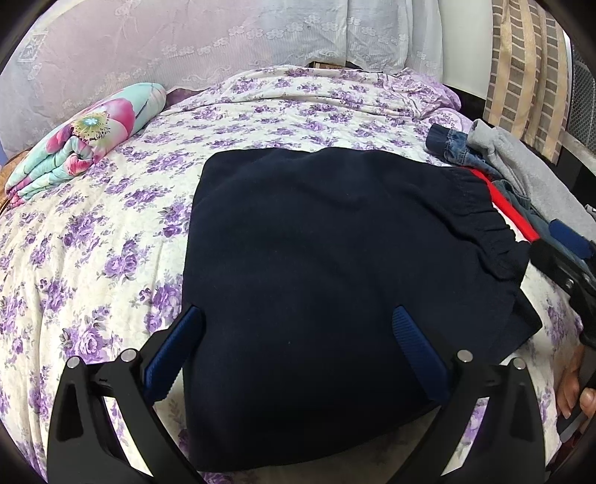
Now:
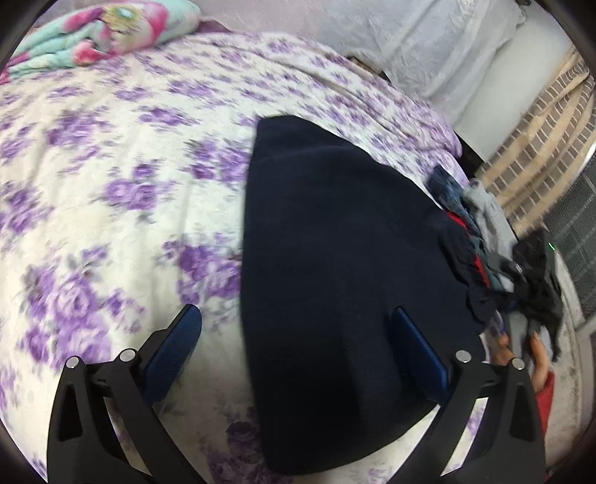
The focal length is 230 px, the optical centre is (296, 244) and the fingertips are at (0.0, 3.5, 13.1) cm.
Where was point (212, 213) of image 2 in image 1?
[176, 259]
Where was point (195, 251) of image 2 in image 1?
[162, 290]
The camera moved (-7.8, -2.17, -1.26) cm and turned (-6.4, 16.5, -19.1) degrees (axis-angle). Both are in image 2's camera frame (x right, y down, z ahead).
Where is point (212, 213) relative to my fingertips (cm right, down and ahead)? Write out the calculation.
Match in image 1: (176, 259)
Lens distortion: too large to triangulate
Depth by eye ≈ 14.1 cm
Right of the camera ≈ -5.5 cm
Down from the camera ≈ -2.0 cm
Offset = (right, down, depth) - fingertips = (-5.5, -2.0, 14.1) - (0.0, 3.5, 13.1) = (-5.5, -5.5, 1.0) cm
If I closed now, would that point be between the fingertips? no
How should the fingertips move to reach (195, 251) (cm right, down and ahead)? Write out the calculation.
Match in image 1: (162, 290)
Lens distortion: too large to triangulate
Depth by eye ≈ 12.2 cm
Right of the camera ≈ -5.8 cm
Down from the camera ≈ 0.4 cm
Offset = (right, down, depth) - fingertips = (-5.8, 0.4, 12.2) - (0.0, 3.5, 13.1) = (-5.8, -3.1, -0.9) cm
If I closed now, would that point be between the fingertips? no
